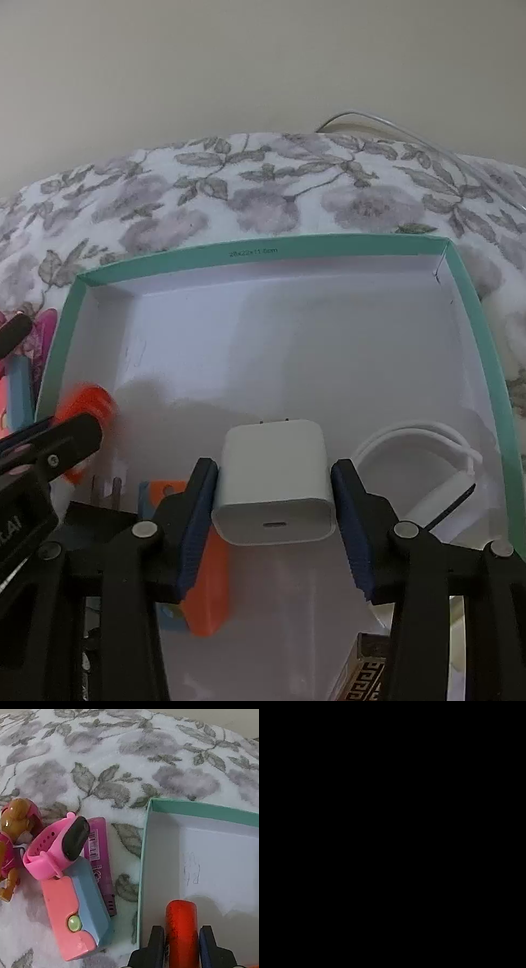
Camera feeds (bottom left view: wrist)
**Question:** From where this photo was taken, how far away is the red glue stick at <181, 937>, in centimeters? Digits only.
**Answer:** 10

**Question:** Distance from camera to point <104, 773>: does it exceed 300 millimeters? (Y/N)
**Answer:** N

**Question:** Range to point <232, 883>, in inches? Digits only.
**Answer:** 6

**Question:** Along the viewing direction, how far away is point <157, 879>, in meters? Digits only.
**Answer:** 0.16

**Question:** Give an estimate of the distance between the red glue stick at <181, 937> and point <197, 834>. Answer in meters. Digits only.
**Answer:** 0.10

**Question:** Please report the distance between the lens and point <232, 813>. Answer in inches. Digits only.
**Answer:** 6

